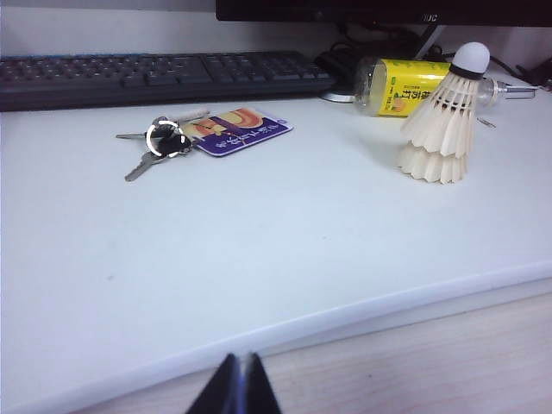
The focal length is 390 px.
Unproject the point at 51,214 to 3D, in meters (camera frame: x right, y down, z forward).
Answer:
(-0.161, 0.004, 0.273)

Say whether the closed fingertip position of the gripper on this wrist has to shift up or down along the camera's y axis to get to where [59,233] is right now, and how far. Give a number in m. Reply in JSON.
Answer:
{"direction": "up", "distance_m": 0.021}

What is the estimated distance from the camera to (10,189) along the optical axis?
0.961 feet

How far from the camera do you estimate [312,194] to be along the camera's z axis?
0.32 metres

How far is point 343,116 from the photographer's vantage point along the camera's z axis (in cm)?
46.2

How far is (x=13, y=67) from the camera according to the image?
429 millimetres

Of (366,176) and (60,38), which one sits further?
(60,38)

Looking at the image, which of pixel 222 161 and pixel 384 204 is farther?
pixel 222 161

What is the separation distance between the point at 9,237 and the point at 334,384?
8.97 inches

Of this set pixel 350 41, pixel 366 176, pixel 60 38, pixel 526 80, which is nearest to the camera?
pixel 366 176

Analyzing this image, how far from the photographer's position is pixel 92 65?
45.9cm

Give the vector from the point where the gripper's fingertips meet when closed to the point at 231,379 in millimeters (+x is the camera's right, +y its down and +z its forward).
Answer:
(-2, 0, -8)

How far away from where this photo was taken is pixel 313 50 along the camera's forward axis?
606mm

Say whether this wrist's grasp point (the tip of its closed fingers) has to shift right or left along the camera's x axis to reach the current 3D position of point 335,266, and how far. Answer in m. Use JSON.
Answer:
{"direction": "right", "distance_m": 0.043}

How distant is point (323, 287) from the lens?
9.37 inches

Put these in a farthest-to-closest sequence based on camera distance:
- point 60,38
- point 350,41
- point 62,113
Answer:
point 350,41, point 60,38, point 62,113

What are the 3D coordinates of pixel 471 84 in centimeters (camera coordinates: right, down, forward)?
(15.0, -9.9, 31.5)

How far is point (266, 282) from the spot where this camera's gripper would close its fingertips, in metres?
0.14

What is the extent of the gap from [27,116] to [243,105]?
22.2cm

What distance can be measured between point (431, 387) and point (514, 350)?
0.08m

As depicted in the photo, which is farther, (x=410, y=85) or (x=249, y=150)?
(x=410, y=85)

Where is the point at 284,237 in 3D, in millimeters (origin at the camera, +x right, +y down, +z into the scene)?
(1, 21, 273)

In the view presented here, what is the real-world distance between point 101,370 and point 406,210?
237 mm

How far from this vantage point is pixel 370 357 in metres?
0.27

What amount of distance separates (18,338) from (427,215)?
0.28 metres

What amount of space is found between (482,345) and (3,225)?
1.120ft

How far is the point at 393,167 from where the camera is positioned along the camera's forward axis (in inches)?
14.52
